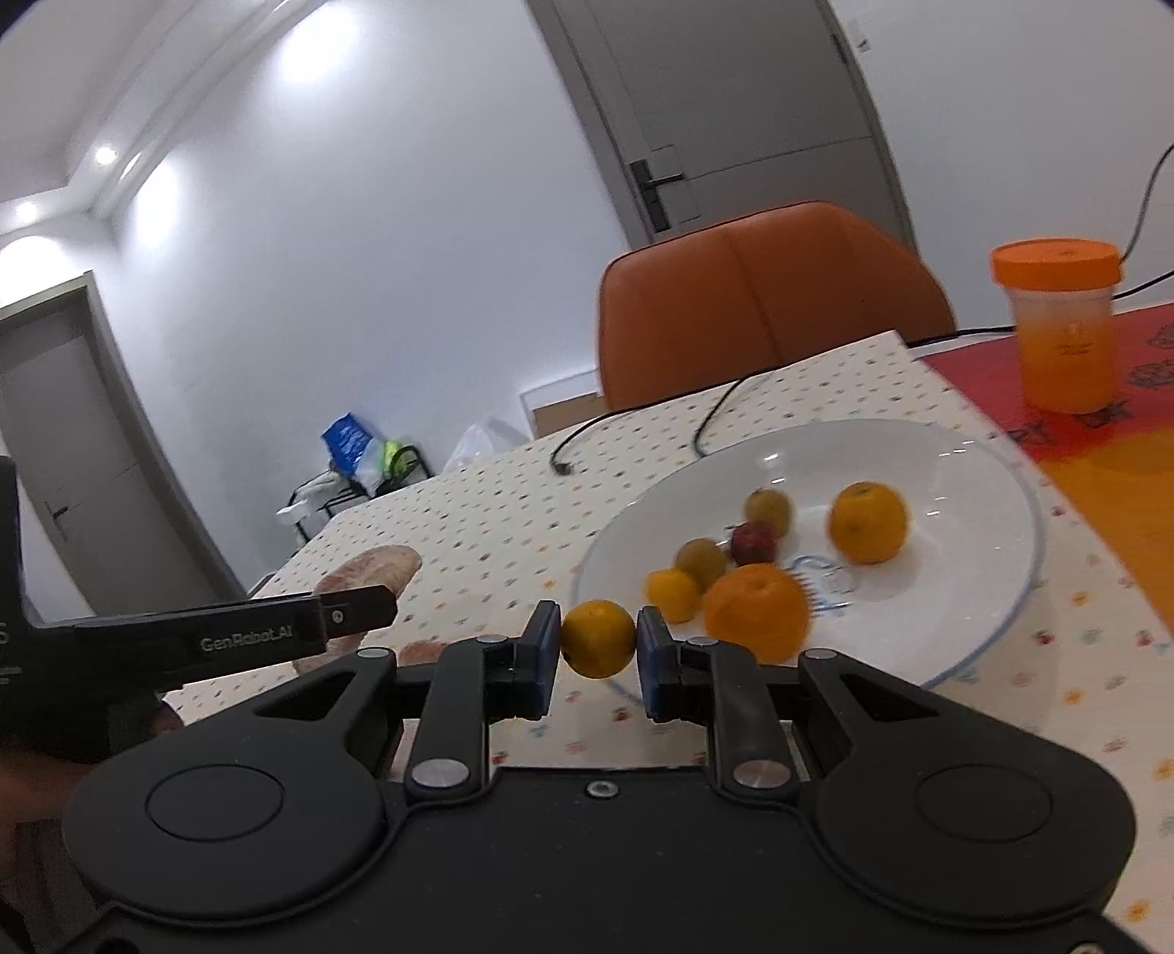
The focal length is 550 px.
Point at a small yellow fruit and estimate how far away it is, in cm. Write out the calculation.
Location: (596, 641)
Edges: (598, 599), (598, 678)
Size in the image = 678 − 599 = 79 px
True size ≈ 1.9 cm
Distance from the camera = focal length × true size ÷ size in the image = 550 × 1.9 ÷ 79 = 13.2 cm
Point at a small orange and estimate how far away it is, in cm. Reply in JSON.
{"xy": [756, 607], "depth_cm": 19.1}
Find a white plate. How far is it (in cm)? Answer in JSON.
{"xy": [923, 610], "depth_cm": 19.2}
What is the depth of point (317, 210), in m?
1.651
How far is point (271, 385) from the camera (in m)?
2.023
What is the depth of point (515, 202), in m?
1.568
